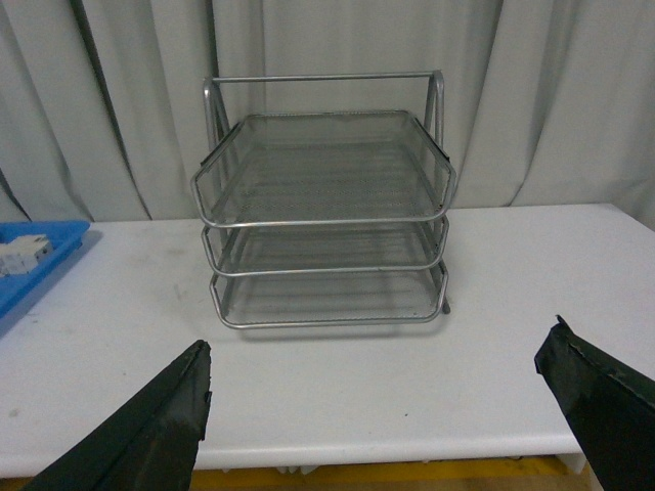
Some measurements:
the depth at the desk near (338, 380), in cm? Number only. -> 42.7
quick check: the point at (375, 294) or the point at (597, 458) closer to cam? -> point at (597, 458)
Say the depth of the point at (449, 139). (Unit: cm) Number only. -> 68.6
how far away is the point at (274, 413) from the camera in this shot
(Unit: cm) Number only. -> 39.3
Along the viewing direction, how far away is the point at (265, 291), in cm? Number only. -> 56.1
